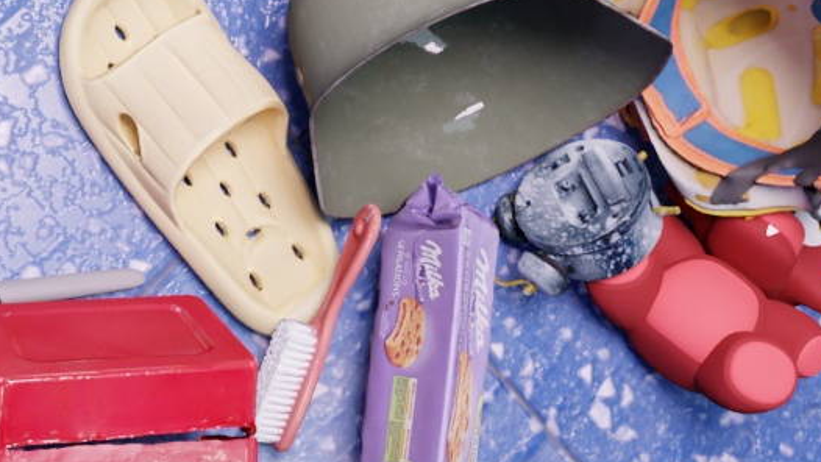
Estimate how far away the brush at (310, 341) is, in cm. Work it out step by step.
Opposite edges: (365, 207), (266, 444)
Physical size across the line of sight ≈ 15.9 cm
Apparent size = sqrt((365 - 266)^2 + (444 - 207)^2) = 257 px
Focal length ≈ 1430 px
Distance = focal length * physical size / apparent size = 1430 * 15.9 / 257 = 88.5 cm
